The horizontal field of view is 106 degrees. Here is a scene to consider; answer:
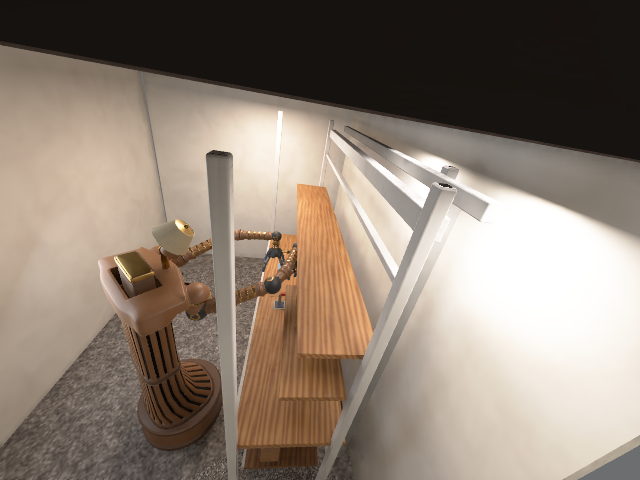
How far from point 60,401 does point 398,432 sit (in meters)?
2.706

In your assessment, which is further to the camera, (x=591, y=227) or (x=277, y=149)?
(x=277, y=149)

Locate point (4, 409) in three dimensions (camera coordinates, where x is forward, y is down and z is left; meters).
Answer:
(1.721, 1.215, 2.262)

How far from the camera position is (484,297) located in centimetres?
84.9

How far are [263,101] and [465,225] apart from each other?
9.714ft

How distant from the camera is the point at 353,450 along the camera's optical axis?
1.935 meters

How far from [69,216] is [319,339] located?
2.496 metres

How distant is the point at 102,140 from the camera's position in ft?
7.762

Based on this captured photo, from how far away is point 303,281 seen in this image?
1362 millimetres

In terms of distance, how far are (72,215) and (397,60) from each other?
300.0 centimetres

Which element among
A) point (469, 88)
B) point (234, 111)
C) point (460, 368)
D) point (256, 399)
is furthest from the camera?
point (234, 111)

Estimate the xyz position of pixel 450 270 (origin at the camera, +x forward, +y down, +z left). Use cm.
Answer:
(103.3, 13.1, -56.1)

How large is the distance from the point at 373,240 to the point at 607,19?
100.4 centimetres

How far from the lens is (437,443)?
1009 millimetres

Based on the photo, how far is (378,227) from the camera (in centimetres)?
187.2

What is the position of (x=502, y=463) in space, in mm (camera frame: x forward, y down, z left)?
(728, 678, -554)

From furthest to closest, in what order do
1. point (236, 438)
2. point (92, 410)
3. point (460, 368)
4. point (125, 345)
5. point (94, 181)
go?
point (125, 345) > point (94, 181) > point (92, 410) > point (236, 438) > point (460, 368)

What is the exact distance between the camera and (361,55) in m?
0.090

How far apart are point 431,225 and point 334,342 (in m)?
0.667

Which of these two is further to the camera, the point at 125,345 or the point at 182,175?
the point at 182,175

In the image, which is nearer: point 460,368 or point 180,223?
point 460,368

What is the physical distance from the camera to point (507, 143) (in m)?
0.818

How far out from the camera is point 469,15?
0.286 feet
